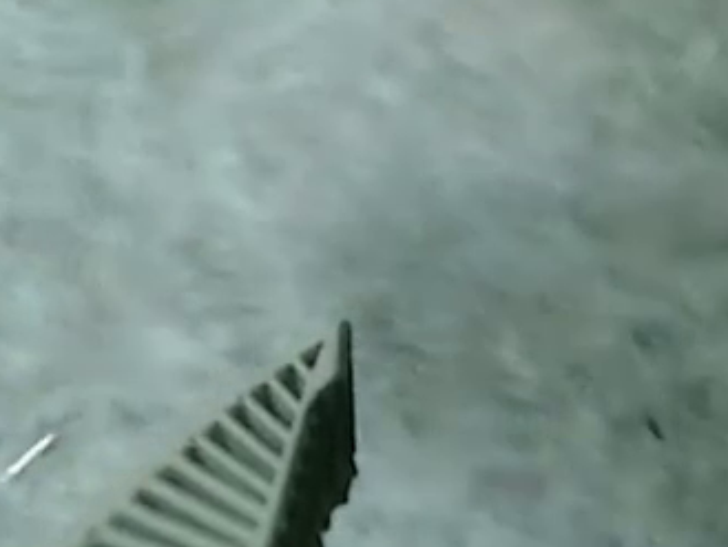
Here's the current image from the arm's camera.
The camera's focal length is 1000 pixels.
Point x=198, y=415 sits 14.7 cm from the camera.
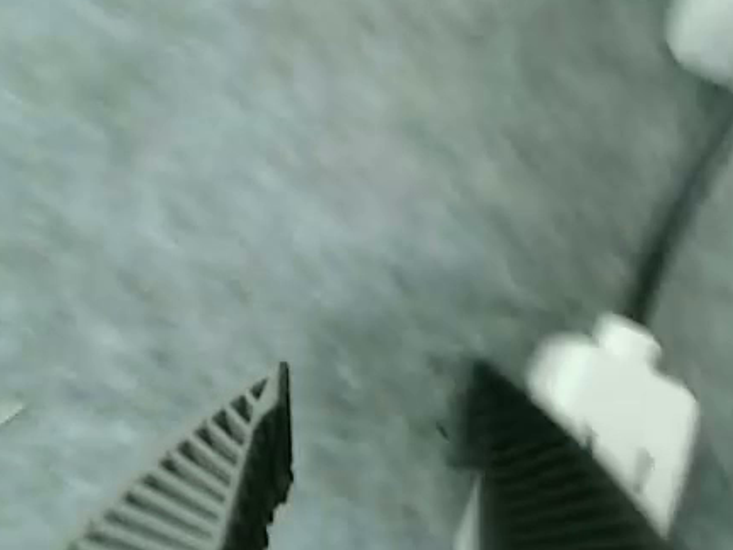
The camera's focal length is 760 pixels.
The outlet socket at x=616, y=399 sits 14.5 cm from the camera.
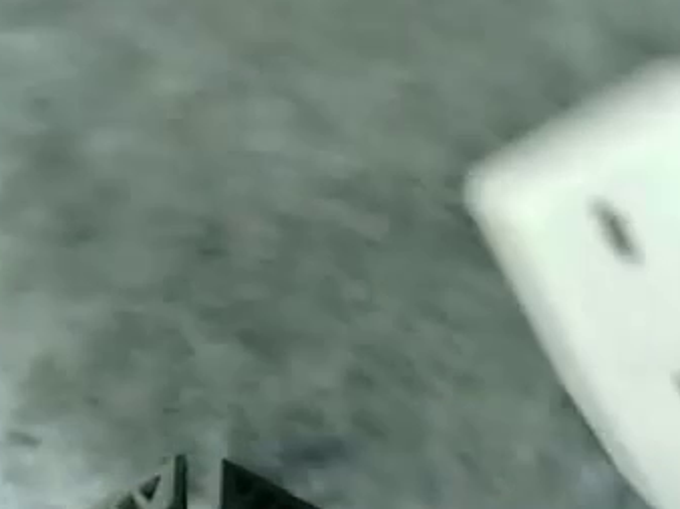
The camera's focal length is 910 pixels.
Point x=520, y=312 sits 11.8 cm from the camera.
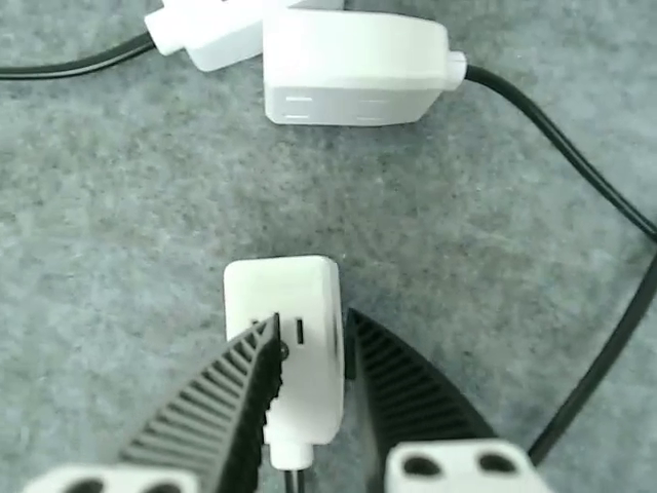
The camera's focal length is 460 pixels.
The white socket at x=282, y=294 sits 12.2 cm from the camera.
